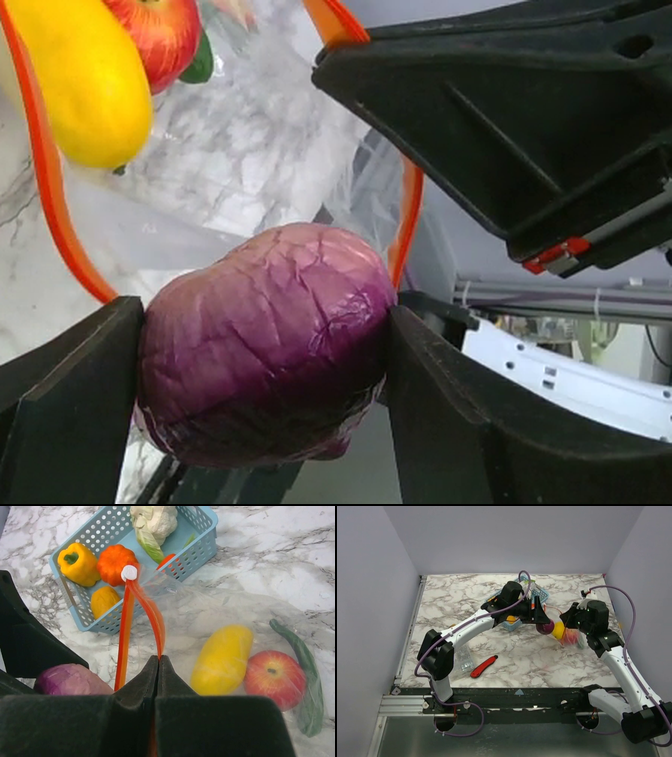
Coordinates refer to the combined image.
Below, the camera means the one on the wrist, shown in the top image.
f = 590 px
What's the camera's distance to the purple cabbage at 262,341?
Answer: 12.3 cm
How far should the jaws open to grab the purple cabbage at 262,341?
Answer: 5.7 cm
